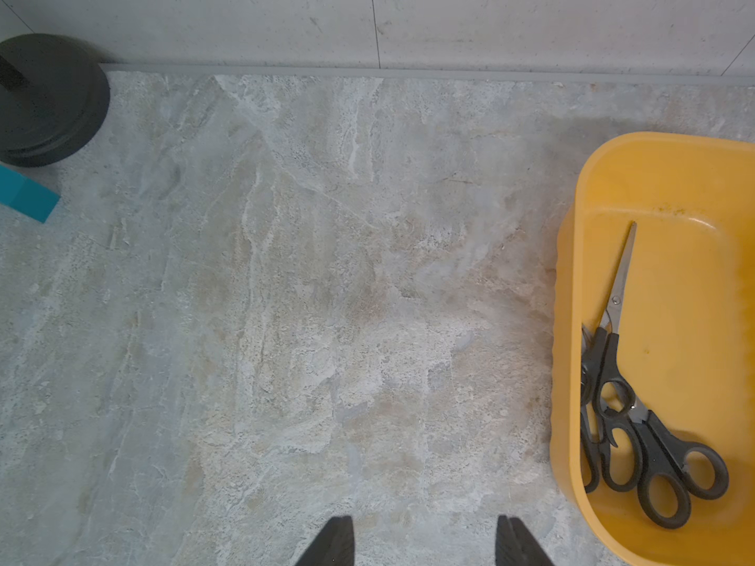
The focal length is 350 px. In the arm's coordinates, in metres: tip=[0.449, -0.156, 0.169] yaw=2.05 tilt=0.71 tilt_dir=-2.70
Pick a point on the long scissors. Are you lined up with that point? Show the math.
Long scissors: pixel (662, 453)
Going straight down, the gripper lands at: (423, 461)
Offset right in the picture ≈ 0.165 m
Offset up in the picture ≈ 0.005 m
Picture right, in the arm's axes = (cos(yaw), sin(yaw)) = (cos(2.05), sin(2.05)) = (-0.461, 0.887)
Picture up, in the arm's axes = (-sin(yaw), cos(yaw)) = (-0.887, -0.461)
Move = offset right * picture right + offset up * picture up = 0.165 * (-0.461, 0.887) + 0.005 * (-0.887, -0.461) = (-0.081, 0.144) m
Goal = tip + move = (0.449, -0.156) + (-0.081, 0.144) = (0.368, -0.012) m
Length of the move = sqrt((-0.081)^2 + 0.144^2) = 0.165 m
Lined up (within 0.02 m)? 0.165 >= 0.02, so no
